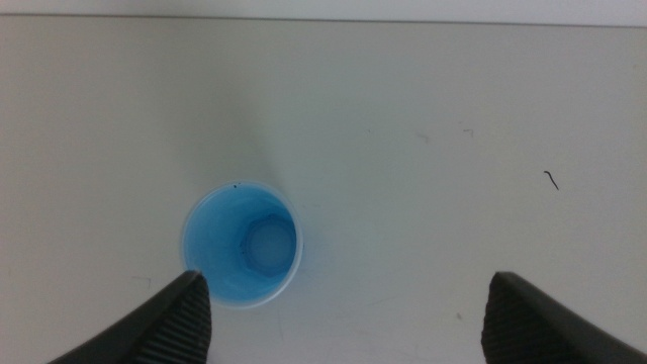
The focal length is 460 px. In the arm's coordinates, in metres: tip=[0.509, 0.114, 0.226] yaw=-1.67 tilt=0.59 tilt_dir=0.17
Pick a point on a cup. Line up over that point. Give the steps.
Cup: pixel (241, 244)
Spot straight below the gripper: (385, 288)
Error right in the picture ≈ -0.104 m
Error up in the picture ≈ 0.031 m
Picture right, in the arm's axes = (cos(yaw), sin(yaw)) = (cos(-1.67), sin(-1.67)) = (-0.099, -0.995)
Picture up, in the arm's axes = (-sin(yaw), cos(yaw)) = (0.995, -0.099)
Move = error right × picture right + error up × picture up = -0.104 × (-0.099, -0.995) + 0.031 × (0.995, -0.099) = (0.041, 0.100) m
Goal = tip + move = (0.509, 0.114) + (0.041, 0.100) = (0.550, 0.214) m
Length of the move = √(0.041² + 0.100²) = 0.108 m
Lined up to begin with (within 0.02 m)? 0.108 ≥ 0.02, so no
